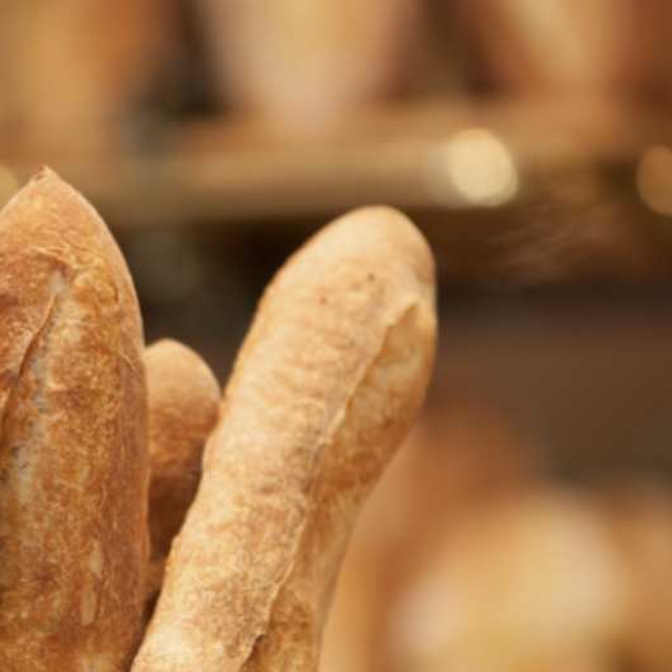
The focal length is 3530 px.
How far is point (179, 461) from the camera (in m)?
1.190
